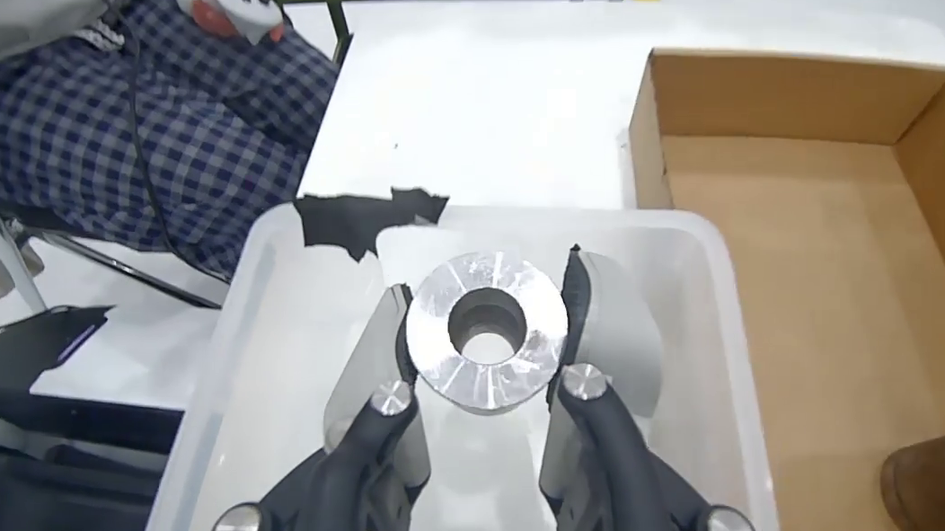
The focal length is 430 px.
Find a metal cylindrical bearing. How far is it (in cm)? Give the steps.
Pixel: (484, 279)
Endpoints: (442, 395), (531, 265)
Span in the image = √((531 − 442)² + (395 − 265)²) = 158 px
Actual span ≈ 4.0 cm
Depth = focal length × actual span / span in the image = 430 × 4.0 / 158 = 10.9 cm
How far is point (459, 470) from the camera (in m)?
0.226
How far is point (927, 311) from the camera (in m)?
0.248
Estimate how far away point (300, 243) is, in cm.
19.8
